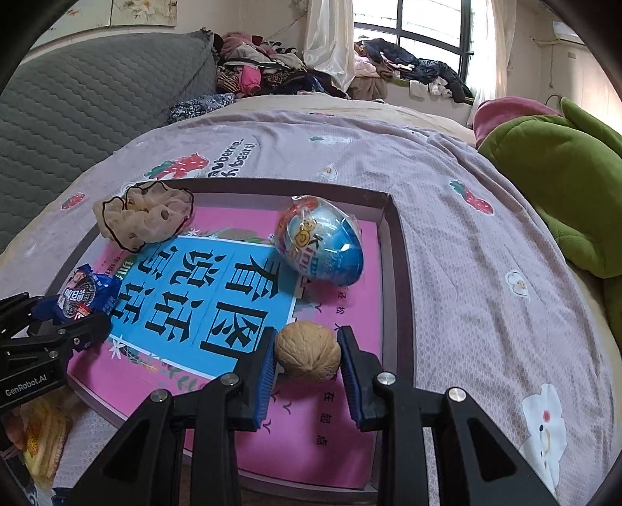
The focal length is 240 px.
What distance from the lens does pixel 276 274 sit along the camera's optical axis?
0.177m

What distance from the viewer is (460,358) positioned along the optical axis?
0.131 m

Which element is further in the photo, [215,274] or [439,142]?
[439,142]

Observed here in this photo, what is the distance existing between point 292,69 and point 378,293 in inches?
71.81

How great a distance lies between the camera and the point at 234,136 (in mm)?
418

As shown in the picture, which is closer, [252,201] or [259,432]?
[259,432]

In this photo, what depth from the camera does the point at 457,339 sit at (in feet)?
0.461

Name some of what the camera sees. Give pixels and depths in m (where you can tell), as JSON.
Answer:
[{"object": "lilac bedspread", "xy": [447, 234], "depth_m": 0.215}, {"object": "foil-wrapped toy egg", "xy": [319, 245], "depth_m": 0.137}, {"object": "walnut", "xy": [307, 350], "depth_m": 0.098}, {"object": "yellow packet", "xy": [41, 432]}, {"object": "blue title panel", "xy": [202, 288], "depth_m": 0.166}]

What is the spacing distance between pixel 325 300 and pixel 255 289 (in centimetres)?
5.1

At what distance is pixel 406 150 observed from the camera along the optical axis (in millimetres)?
362

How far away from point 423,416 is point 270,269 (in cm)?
14.5

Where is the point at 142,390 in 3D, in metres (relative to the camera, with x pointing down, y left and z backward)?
(0.076, 0.107, -0.111)

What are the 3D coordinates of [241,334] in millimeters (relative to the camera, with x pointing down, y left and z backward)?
(40, 43, -145)

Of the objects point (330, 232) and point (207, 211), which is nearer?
point (330, 232)

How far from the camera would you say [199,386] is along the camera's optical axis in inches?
4.72

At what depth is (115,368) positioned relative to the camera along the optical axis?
4.62 inches

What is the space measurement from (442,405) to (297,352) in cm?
6.2

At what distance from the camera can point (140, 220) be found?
0.164m
